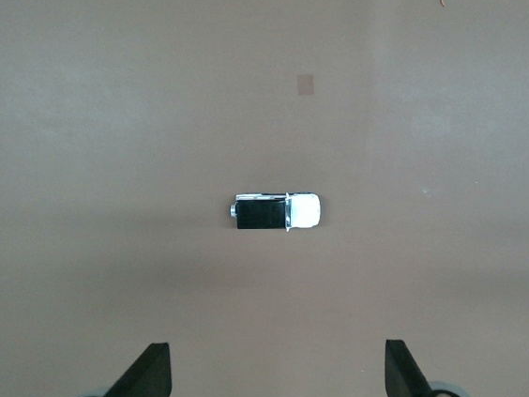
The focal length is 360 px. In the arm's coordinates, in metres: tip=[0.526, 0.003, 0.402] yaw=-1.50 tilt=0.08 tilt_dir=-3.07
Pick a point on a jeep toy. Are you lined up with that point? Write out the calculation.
Jeep toy: at (277, 212)
Where the gripper would land: (296, 210)
Gap right in the picture ≈ -0.027 m
Gap up in the picture ≈ 0.000 m
Picture right, in the arm's axes = (cos(yaw), sin(yaw)) = (cos(-1.50), sin(-1.50)) = (0.071, -0.997)
Picture up, in the arm's axes = (-sin(yaw), cos(yaw)) = (0.997, 0.071)
Move = gap right × picture right + gap up × picture up = -0.027 × (0.071, -0.997) + 0.000 × (0.997, 0.071) = (-0.002, 0.027) m
Target = tip + move = (0.526, 0.003) + (-0.002, 0.027) = (0.524, 0.030) m
Distance to move = √((-0.002)² + 0.027²) = 0.027 m
Lined up (within 0.02 m)? 0.027 ≥ 0.02, so no
